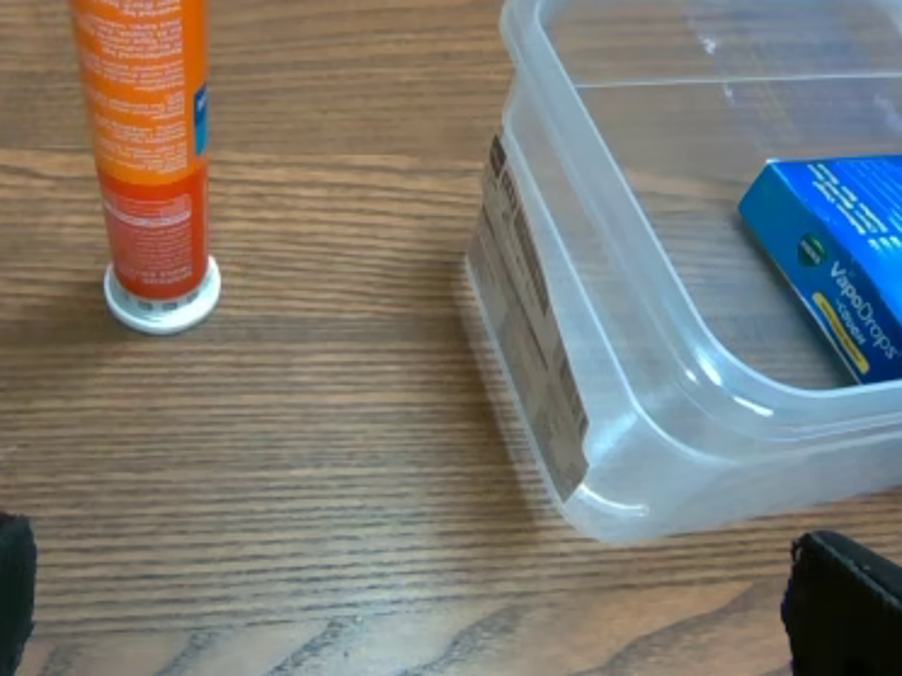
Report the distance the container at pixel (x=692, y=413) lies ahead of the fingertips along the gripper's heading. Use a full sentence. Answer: Looking down the gripper's axis, the fingertips are behind the container at pixel (x=692, y=413) by 6 centimetres.
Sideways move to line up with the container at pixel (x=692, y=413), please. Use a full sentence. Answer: The side offset from the fingertips to the container at pixel (x=692, y=413) works out to 6 centimetres right.
